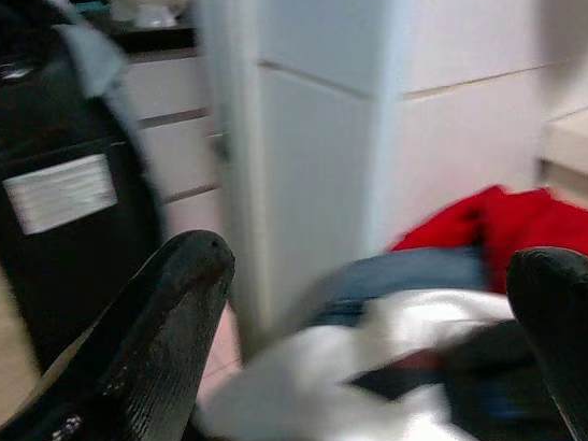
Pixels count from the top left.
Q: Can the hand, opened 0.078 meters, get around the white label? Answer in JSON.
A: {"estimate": true}
